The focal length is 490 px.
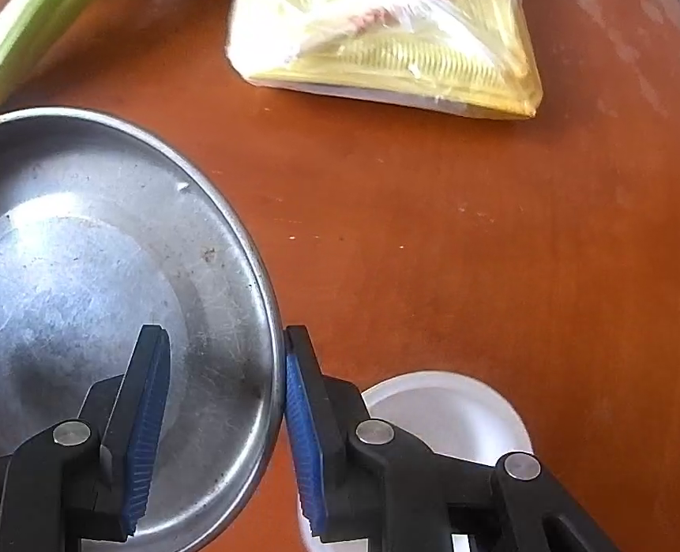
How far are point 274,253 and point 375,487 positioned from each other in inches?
8.38

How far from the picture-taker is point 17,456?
2.56 inches

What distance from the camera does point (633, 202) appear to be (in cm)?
32.5

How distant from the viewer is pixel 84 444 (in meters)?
0.07

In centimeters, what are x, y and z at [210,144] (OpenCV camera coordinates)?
(-8.2, -8.4, 29.7)

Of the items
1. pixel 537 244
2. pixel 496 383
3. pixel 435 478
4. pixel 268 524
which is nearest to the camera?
pixel 435 478

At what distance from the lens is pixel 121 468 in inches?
2.80

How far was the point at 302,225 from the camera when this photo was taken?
287 millimetres

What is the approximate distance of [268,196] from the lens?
0.29 m

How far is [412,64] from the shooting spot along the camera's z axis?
11.03 inches

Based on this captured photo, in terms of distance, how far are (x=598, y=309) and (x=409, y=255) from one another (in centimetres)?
13.9

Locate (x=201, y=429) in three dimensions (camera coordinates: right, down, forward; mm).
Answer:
(-37, 44, 129)

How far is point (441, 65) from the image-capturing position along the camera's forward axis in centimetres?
28.3

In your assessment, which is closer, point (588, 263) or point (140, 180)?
point (140, 180)

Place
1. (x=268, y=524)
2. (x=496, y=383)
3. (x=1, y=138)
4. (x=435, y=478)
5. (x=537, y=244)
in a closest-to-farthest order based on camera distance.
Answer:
(x=435, y=478) < (x=1, y=138) < (x=268, y=524) < (x=496, y=383) < (x=537, y=244)

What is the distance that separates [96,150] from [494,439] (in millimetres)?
209

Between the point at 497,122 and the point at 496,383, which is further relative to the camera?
the point at 497,122

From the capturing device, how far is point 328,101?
0.32 meters

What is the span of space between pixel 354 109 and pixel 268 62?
0.07 m

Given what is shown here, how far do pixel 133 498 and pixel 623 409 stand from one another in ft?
1.01

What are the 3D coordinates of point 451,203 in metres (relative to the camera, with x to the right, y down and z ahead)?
(0.072, -0.044, 0.304)

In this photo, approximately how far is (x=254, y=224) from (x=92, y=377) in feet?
0.55
